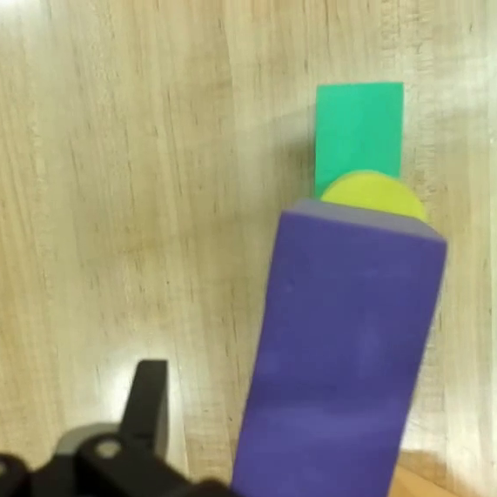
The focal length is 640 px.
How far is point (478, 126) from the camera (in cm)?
33.7
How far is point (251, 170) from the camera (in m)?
0.364
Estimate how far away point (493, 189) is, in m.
0.343
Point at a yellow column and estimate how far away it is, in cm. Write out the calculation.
Location: (377, 192)
Edges: (331, 183), (421, 202)
Size in pixels = √((421 - 331)² + (202 - 183)²) = 92 px
True size ≈ 3.0 cm
Depth = focal length × true size / size in pixels = 640 × 3.0 / 92 = 20.9 cm
